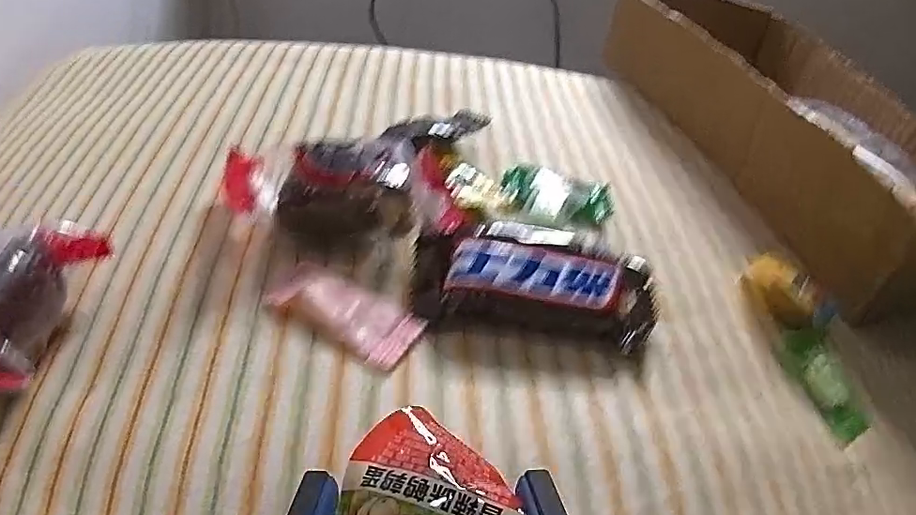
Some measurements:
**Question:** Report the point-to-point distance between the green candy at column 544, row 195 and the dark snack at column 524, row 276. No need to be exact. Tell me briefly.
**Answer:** 7 cm or so.

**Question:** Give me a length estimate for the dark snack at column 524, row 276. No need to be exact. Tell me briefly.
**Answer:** Somewhere around 8 cm.

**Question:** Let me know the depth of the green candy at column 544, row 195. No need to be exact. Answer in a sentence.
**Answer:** I'd say 22 cm.

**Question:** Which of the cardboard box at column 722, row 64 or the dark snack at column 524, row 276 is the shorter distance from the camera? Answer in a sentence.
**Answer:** The dark snack is closer.

